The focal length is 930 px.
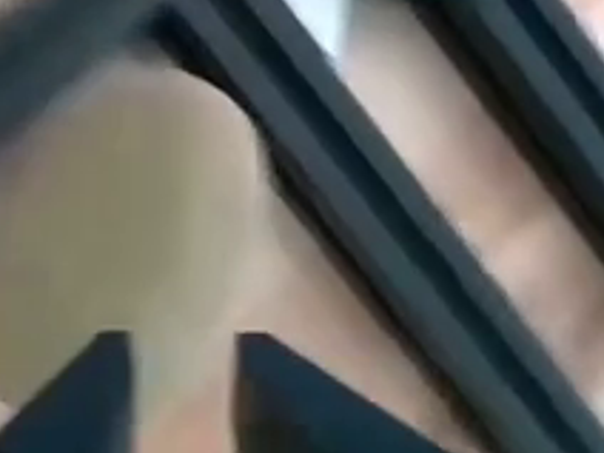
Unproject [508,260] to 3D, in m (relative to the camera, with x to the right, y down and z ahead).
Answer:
(0.048, 0.008, 0.241)

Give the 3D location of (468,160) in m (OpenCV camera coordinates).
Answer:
(0.039, -0.016, 0.238)

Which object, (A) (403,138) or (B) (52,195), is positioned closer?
(B) (52,195)

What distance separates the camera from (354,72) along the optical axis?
0.23 meters

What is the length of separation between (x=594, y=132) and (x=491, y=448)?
0.251ft

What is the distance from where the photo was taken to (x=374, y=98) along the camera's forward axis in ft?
0.75

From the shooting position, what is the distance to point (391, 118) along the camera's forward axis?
231 mm

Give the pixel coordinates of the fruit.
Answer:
[98, 252]

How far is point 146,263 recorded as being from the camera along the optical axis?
17.4 centimetres

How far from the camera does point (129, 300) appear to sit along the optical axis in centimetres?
17.4

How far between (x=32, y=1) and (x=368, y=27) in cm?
8.4

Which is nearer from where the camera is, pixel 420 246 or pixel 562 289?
pixel 420 246

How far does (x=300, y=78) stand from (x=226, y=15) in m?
0.02

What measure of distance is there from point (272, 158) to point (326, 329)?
0.04 m

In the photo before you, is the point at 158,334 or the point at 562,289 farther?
the point at 562,289

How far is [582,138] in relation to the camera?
8.95 inches

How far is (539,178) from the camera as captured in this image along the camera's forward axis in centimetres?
24.5

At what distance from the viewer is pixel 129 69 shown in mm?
199
